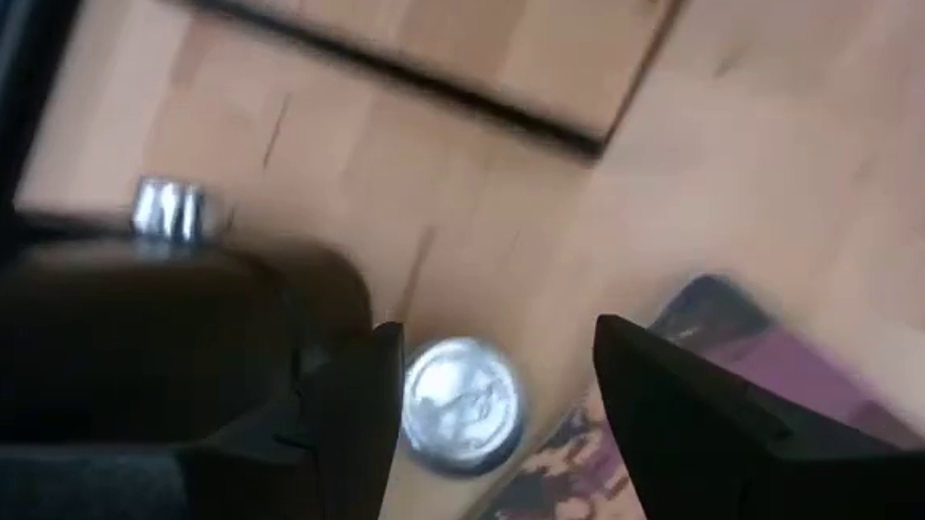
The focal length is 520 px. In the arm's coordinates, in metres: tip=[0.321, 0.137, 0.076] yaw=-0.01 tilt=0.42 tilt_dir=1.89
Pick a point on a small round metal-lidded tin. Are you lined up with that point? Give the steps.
Small round metal-lidded tin: pixel (463, 400)
Where the gripper would land: (514, 320)
Error right in the picture ≈ -0.019 m
Error up in the picture ≈ -0.029 m
Picture right, in the arm's axes = (cos(yaw), sin(yaw)) = (cos(-0.01), sin(-0.01)) = (1.000, -0.010)
Picture up, in the arm's axes = (-sin(yaw), cos(yaw)) = (0.010, 1.000)
Move = error right × picture right + error up × picture up = -0.019 × (1.000, -0.010) + (-0.029) × (0.010, 1.000) = (-0.019, -0.029) m
Goal = tip + move = (0.321, 0.137) + (-0.019, -0.029) = (0.302, 0.108) m
Distance to move = √((-0.019)² + (-0.029)²) = 0.035 m
Lined up (within 0.02 m)? 0.035 ≥ 0.02, so no
